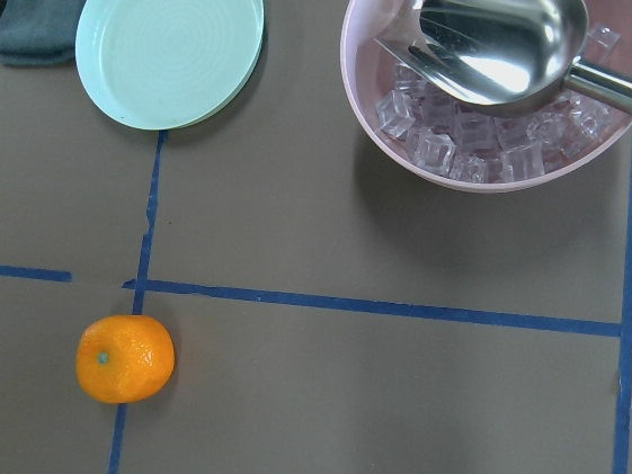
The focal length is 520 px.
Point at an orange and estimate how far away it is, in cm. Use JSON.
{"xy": [126, 355], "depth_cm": 40.3}
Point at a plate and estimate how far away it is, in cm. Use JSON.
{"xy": [161, 62], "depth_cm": 48.2}
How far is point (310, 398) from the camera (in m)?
0.425
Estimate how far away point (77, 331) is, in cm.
47.3
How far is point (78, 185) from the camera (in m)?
0.489
